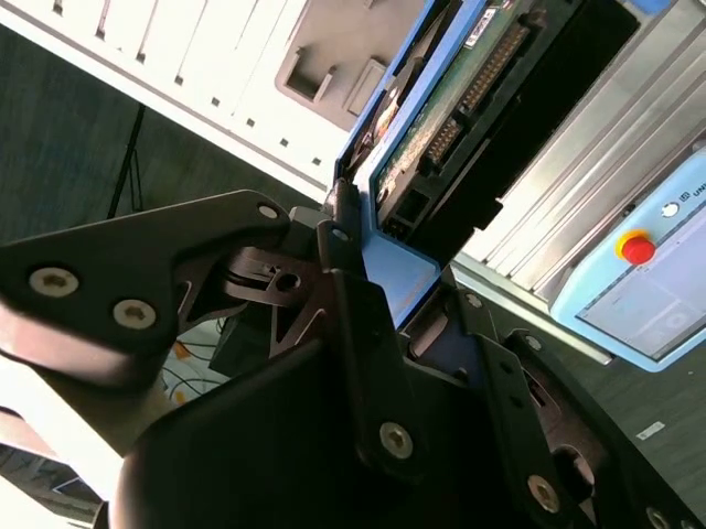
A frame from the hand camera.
(1) How far away does the spot at (227,64) sit from the point where this was shot in centimeters?
Solution: 42.8 cm
(2) depth of the teach pendant at (652,265)
Report lengths in centimeters.
Solution: 49.1 cm
(3) What's the z-distance of the spot at (429,495) from the camera in centimeters?
Solution: 6.9 cm
(4) Please report the distance between the lens and the spot at (448,428). Report lengths in centimeters.
Solution: 8.4 cm
(5) What depth would a depth sensor at the camera report for the spot at (42,187) in centimeters?
Solution: 136.5 cm
(6) what is distance of the spot at (122,198) to the camera
Report lengths in centimeters.
Solution: 128.3 cm
